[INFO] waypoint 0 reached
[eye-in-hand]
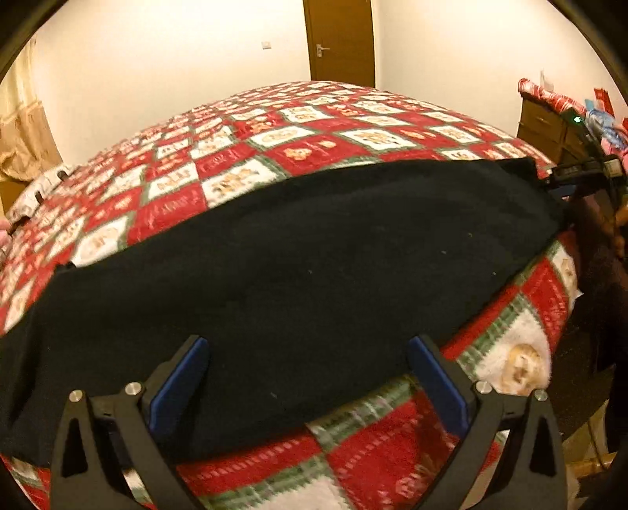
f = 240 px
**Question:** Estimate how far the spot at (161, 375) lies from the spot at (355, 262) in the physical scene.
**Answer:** 11.5 centimeters.

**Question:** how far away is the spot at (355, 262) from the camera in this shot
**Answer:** 13.8 centimeters.

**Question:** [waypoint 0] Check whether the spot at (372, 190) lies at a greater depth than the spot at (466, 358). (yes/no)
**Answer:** Yes.

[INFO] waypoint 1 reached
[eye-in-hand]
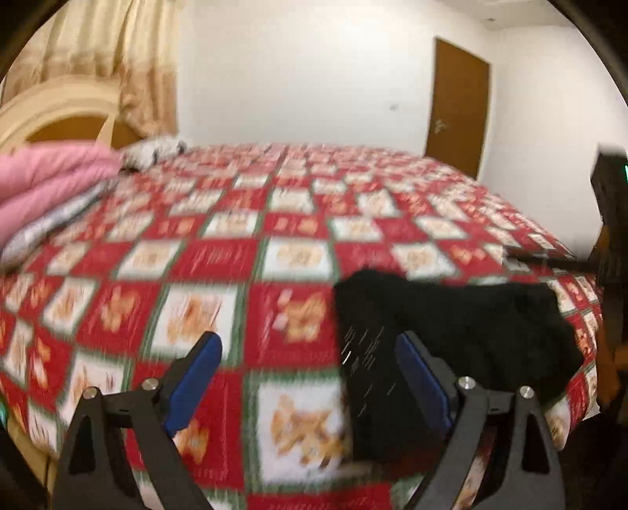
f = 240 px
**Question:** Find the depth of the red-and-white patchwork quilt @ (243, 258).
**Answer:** 27.9 centimeters.

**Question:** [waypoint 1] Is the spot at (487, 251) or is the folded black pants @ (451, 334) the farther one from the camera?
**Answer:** The spot at (487, 251).

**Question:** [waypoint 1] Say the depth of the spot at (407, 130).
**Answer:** 211.4 centimeters.

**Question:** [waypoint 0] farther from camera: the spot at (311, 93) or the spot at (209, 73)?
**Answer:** The spot at (209, 73).

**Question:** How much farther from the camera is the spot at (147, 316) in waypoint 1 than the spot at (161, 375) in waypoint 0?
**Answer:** 12.4 centimeters.

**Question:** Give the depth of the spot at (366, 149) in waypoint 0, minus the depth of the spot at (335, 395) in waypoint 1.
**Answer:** 9.2 centimeters.

